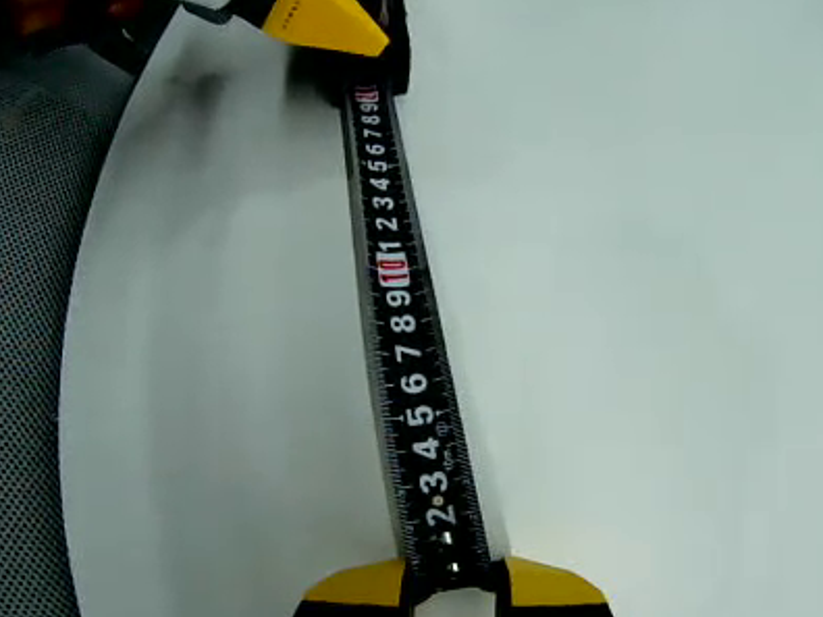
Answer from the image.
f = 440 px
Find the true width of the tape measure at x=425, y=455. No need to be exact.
Around 0.02 meters.

